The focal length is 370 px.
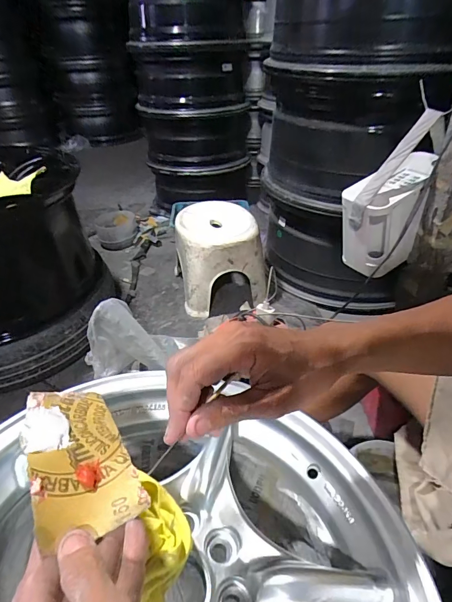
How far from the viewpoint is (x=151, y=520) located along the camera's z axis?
0.30m

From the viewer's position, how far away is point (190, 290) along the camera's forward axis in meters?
0.99

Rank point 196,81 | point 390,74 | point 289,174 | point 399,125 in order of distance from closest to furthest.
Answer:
1. point 390,74
2. point 399,125
3. point 289,174
4. point 196,81

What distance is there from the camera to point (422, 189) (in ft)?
2.08

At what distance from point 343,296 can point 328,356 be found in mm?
779

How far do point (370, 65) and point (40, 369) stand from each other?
35.82 inches

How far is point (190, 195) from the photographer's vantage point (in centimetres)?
137.9

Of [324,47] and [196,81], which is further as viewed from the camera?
[196,81]

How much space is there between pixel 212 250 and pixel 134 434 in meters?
0.57

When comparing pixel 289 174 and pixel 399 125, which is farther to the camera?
pixel 289 174

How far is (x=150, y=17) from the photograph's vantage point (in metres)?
1.09

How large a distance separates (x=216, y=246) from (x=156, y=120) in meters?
0.57

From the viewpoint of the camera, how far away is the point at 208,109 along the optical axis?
3.840 feet

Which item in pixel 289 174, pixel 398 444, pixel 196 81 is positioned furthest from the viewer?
pixel 196 81

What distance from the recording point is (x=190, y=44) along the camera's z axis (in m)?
0.98

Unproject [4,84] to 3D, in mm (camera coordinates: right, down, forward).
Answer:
(-1064, -1038, 1763)

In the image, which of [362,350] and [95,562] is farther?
[362,350]

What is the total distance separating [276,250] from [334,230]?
222mm

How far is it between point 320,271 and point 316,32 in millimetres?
542

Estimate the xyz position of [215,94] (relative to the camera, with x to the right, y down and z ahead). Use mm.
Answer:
(-34, -643, 1148)

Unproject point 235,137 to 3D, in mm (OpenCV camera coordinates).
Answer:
(34, -601, 1351)

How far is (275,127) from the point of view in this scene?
94.4 centimetres

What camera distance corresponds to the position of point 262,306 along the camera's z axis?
0.84 m
